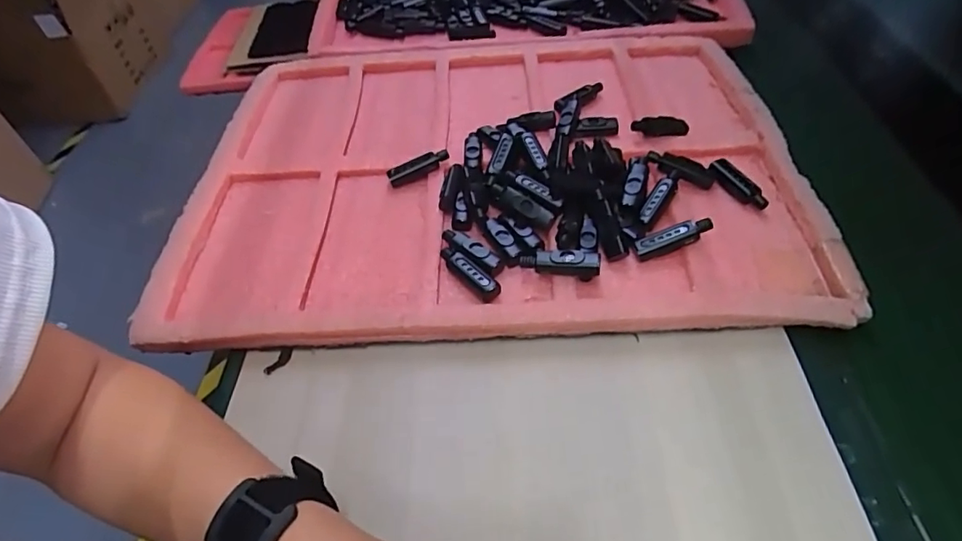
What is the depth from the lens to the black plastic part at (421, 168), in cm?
46.8
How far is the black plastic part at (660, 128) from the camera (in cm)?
47.5
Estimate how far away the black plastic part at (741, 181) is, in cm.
42.7
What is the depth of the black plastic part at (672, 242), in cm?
38.9
